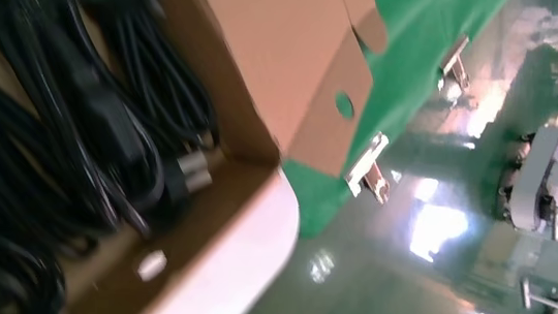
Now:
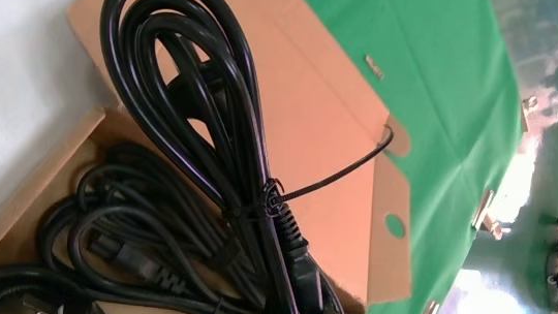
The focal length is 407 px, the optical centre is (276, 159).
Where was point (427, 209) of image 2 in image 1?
[392, 26]
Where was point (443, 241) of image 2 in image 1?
[405, 71]
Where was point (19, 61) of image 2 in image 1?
out of view
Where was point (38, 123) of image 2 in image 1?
out of view
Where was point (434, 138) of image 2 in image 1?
out of view
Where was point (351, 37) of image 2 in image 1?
out of view
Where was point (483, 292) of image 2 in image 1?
[436, 198]
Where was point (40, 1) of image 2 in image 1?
out of view
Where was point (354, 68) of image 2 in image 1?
out of view
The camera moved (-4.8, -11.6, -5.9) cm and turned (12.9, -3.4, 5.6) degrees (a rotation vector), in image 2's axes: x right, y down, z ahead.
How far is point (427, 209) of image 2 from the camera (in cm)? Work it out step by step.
Match in image 1: (392, 26)
Lens distortion: small
Corrected for the turn = (392, 26) rotated by (-12.9, 3.4, -5.6) degrees = (403, 109)
Parallax in y = 109 - 209 = -100 px
Pixels from centre = 109 - 159 = -50 px
Depth = (focal length * move down - pixels from centre * move ahead) / parallax = (407 * (-11.6) - (-50) * (-5.9)) / (-100) = (-4721.2 - 295) / (-100) = -5016.2 / (-100) = 50.2 cm
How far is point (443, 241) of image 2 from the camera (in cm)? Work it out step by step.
Match in image 1: (405, 71)
Lens distortion: small
Corrected for the turn = (405, 71) rotated by (-12.9, 3.4, -5.6) degrees = (424, 150)
Parallax in y = 150 - 241 = -91 px
Pixels from centre = 150 - 159 = -9 px
Depth = (focal length * move down - pixels from centre * move ahead) / parallax = (407 * (-11.6) - (-9) * (-5.9)) / (-91) = (-4721.2 - 53.1) / (-91) = -4774.3 / (-91) = 52.5 cm
